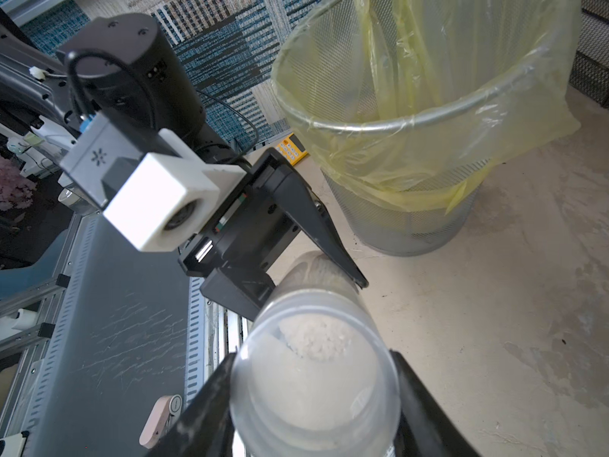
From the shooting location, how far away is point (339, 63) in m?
0.364

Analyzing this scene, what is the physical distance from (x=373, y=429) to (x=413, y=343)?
328 millimetres

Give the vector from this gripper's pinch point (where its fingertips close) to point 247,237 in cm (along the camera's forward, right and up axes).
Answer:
(8.8, -4.4, 4.4)

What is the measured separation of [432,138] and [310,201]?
10.8cm

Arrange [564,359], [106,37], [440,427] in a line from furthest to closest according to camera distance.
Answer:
[564,359] → [106,37] → [440,427]

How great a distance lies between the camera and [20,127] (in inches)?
13.98

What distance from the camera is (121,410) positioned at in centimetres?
47.9

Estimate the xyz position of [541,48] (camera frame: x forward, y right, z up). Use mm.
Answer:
(172, 165, 116)

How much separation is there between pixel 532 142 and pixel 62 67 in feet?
1.336

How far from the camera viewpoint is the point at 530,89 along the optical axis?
17.7cm

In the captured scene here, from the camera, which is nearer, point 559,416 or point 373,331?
point 373,331

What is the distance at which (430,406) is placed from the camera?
0.069m

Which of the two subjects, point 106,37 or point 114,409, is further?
point 114,409

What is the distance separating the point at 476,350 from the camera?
1.101 feet

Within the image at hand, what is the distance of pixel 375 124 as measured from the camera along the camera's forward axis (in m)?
0.195

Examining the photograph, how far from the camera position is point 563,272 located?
34.0 centimetres

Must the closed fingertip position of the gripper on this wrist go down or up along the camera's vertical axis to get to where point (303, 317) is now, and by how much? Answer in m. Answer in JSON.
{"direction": "up", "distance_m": 0.022}

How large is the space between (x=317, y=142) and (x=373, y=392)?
0.197 meters

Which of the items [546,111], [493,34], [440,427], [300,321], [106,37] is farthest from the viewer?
[493,34]

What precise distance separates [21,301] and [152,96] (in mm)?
921

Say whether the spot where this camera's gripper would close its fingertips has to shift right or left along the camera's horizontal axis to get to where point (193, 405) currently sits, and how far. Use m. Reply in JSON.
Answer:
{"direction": "left", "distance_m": 0.034}

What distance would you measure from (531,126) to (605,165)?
345 millimetres

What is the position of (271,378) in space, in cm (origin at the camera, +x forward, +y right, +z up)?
(8.3, -1.0, -4.5)

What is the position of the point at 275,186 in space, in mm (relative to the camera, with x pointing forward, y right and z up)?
(173, -20, 26)

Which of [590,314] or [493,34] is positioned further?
[590,314]

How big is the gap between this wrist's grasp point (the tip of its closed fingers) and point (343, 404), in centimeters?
1.6

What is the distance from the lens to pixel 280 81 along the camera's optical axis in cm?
28.2
